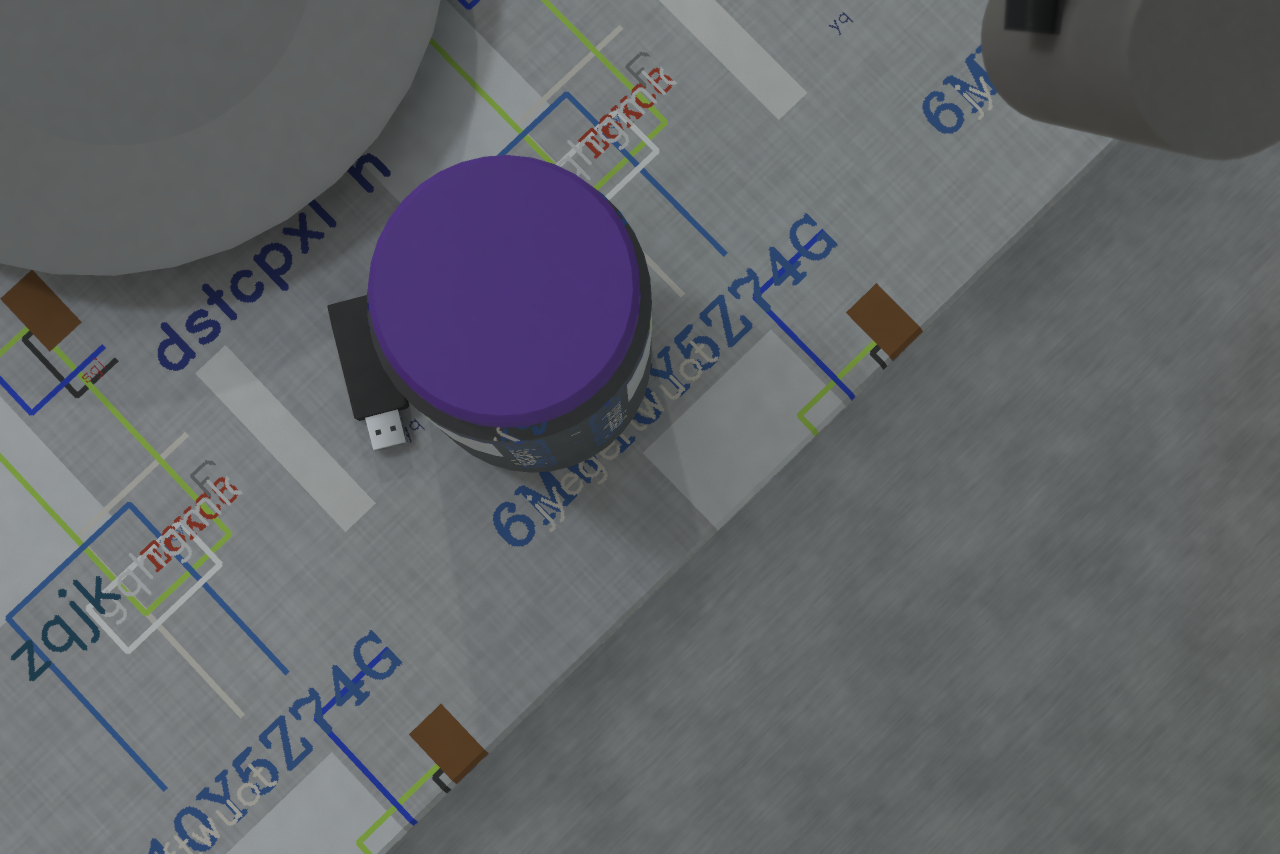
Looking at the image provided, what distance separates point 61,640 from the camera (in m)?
0.598

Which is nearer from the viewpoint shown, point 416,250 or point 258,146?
point 416,250

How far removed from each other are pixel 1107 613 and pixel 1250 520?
6.04 inches

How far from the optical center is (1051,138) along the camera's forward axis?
0.615 meters

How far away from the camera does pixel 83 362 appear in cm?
60.8

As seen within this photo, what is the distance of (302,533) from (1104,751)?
1087 mm

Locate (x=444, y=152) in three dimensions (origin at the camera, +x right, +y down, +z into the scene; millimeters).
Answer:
(-69, -97, 615)

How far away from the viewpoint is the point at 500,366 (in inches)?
18.53

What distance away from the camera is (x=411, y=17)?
59.9cm

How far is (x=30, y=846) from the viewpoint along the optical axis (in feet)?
1.937

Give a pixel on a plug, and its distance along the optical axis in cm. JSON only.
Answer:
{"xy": [367, 375], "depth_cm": 59.9}

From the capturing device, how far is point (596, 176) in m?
0.614

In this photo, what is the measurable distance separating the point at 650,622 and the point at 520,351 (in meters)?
1.082

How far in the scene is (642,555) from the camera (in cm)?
60.0

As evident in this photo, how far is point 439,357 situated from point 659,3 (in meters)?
0.209

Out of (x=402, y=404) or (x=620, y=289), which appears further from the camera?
(x=402, y=404)

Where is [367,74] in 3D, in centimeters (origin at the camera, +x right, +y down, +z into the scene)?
(-9.4, -12.2, 60.1)
